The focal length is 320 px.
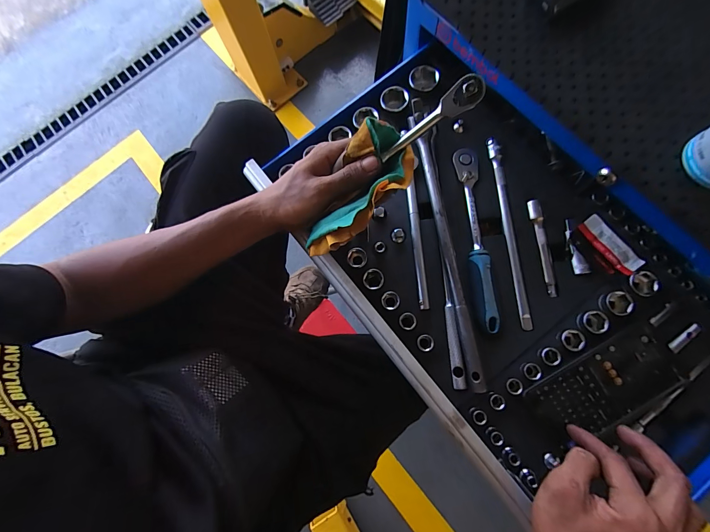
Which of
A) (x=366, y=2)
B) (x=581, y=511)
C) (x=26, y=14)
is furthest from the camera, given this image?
(x=26, y=14)

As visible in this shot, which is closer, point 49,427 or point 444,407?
point 49,427

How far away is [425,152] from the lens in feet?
1.38

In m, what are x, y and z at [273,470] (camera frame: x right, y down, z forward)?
(-0.089, 0.224, 0.350)

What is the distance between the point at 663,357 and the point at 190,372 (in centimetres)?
52.9

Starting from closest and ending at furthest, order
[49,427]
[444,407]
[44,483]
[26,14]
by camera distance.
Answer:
[44,483] → [49,427] → [444,407] → [26,14]

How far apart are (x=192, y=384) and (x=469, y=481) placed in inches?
40.30

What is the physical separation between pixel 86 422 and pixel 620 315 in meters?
0.54

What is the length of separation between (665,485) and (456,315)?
0.715ft

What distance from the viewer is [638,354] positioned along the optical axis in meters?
0.35

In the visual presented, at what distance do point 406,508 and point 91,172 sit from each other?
194.5 centimetres

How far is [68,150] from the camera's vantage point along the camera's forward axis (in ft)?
4.96

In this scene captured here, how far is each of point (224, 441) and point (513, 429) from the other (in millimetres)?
315

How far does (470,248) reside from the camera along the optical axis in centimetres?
40.2

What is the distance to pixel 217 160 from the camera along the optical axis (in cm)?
44.9

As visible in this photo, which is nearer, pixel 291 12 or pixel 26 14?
pixel 291 12

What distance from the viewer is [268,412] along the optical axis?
0.38 m

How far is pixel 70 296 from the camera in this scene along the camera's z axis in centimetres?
34.2

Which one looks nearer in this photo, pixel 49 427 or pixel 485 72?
pixel 49 427

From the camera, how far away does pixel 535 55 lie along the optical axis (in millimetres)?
372

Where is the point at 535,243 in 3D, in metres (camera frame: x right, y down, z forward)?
(0.230, -0.029, 0.406)

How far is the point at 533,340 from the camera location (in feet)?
1.23

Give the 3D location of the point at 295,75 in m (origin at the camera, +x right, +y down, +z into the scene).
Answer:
(-0.285, -0.909, 1.518)
